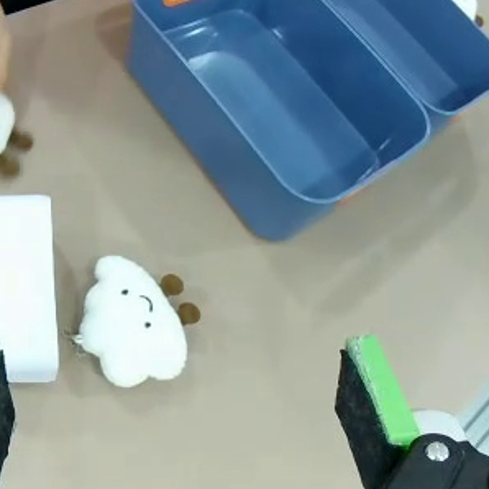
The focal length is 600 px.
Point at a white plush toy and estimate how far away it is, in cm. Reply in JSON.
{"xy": [132, 329], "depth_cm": 43.6}
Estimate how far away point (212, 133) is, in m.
0.52
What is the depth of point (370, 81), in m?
0.59
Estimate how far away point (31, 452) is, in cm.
41.4
